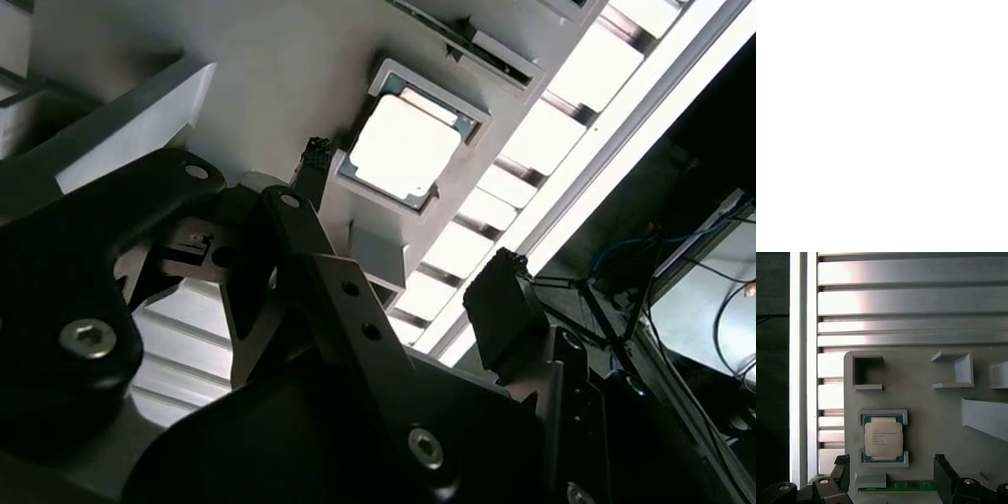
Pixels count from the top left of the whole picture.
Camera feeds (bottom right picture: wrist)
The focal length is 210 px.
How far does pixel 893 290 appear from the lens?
0.874 feet

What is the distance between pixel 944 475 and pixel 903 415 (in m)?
0.121

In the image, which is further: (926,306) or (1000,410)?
(926,306)

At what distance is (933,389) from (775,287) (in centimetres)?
123.9

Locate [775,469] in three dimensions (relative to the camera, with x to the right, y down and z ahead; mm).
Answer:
(-571, 493, 1095)

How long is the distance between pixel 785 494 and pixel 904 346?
0.207 m

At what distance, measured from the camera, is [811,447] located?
0.844 ft

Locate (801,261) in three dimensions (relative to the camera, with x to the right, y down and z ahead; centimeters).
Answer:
(-10.6, -15.3, 27.0)

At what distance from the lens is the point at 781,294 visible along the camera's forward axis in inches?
45.47

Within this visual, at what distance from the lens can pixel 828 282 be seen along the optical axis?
26.9 centimetres

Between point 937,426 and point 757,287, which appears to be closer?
point 937,426

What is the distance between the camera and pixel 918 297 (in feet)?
0.869

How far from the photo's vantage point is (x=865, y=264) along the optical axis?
269 millimetres

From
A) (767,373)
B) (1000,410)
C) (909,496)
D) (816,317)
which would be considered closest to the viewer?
(1000,410)

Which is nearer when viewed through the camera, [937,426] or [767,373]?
[937,426]

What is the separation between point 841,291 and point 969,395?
206mm

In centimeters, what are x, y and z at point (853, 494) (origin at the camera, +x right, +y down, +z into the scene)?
(-3.4, 13.8, 24.4)

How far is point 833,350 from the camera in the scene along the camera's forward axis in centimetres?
26.7

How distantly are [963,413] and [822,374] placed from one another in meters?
0.178

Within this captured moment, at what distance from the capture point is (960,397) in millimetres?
251

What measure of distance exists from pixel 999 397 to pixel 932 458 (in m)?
0.109

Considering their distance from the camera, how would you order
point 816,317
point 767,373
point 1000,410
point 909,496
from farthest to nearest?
point 767,373 > point 816,317 > point 909,496 > point 1000,410

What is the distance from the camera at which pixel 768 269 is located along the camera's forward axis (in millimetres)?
1168
